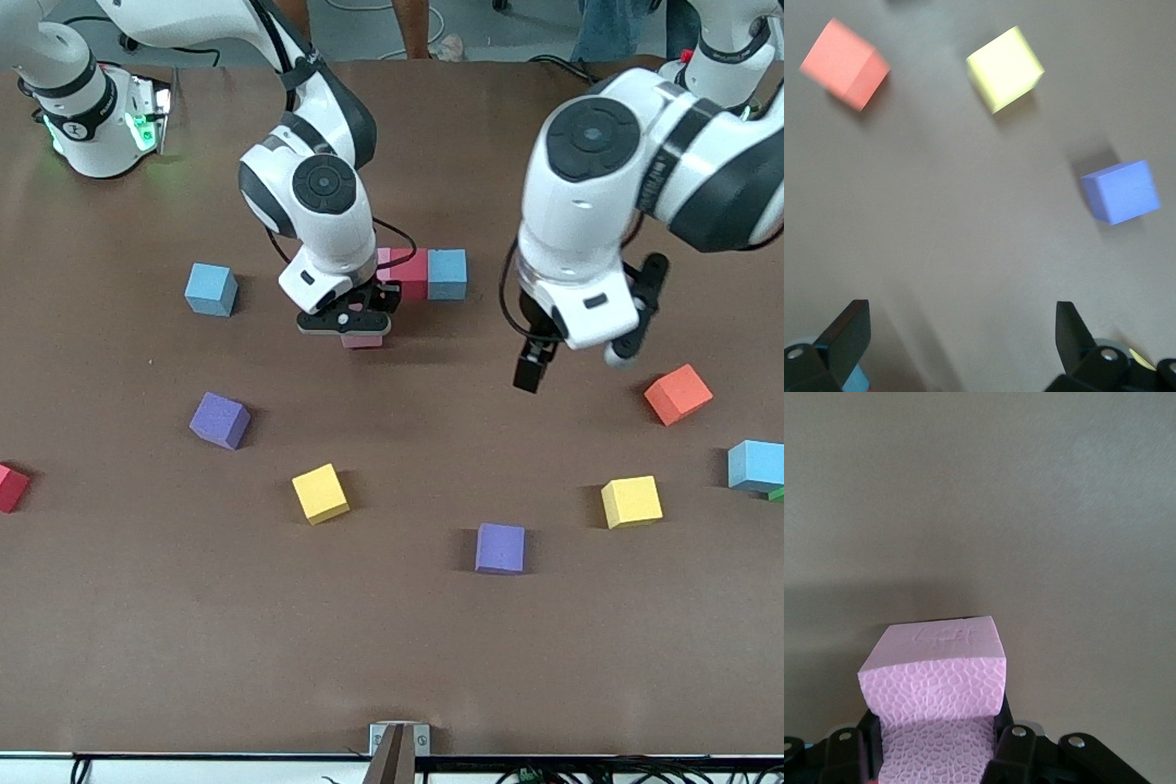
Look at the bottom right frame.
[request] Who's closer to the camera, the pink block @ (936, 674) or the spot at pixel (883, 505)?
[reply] pink block @ (936, 674)
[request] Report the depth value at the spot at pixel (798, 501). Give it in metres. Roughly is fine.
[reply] 0.19
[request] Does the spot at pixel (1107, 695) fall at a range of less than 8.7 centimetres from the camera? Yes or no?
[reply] no
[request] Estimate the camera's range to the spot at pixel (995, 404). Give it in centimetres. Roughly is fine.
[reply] 18
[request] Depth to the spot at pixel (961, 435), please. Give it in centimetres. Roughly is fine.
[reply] 19
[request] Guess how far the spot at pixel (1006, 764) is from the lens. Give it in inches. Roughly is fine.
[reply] 4
